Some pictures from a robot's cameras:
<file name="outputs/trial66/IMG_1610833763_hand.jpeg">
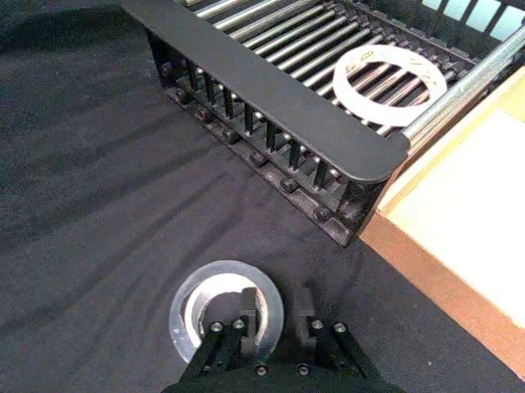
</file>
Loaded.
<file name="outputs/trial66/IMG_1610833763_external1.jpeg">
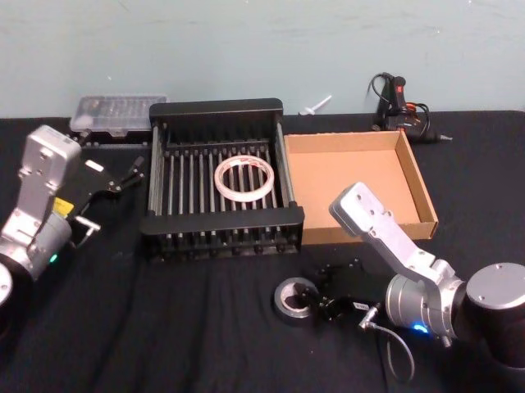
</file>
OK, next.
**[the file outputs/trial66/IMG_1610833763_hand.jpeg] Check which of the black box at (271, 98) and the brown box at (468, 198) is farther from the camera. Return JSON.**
{"answer": "brown box"}

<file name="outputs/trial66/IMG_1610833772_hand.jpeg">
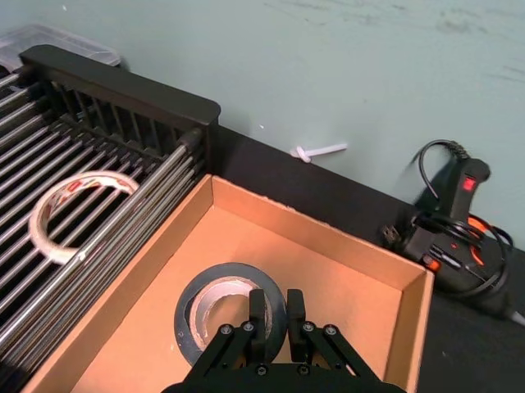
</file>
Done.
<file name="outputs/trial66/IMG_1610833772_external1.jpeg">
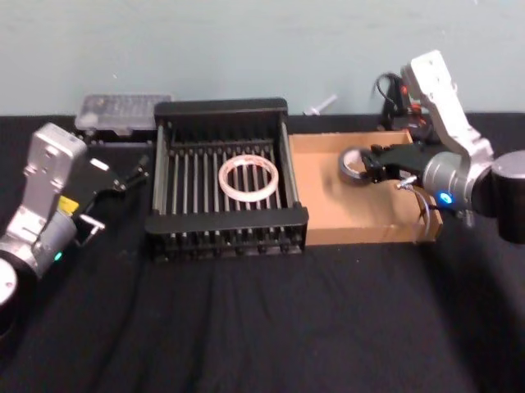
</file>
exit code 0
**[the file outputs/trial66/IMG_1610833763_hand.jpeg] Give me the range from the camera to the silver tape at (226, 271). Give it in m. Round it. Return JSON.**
{"answer_m": 0.19}

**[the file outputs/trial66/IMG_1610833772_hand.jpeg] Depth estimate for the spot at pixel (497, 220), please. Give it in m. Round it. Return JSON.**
{"answer_m": 0.31}

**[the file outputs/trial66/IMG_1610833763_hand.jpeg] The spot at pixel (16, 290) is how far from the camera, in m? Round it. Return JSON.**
{"answer_m": 0.20}

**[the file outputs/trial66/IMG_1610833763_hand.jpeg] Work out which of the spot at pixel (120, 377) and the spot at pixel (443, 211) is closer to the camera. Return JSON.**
{"answer": "spot at pixel (120, 377)"}

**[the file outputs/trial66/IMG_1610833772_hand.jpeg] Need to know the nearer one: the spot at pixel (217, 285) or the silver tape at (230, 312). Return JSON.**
{"answer": "spot at pixel (217, 285)"}

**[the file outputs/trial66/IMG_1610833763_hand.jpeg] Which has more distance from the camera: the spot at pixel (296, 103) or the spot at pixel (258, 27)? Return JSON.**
{"answer": "spot at pixel (258, 27)"}

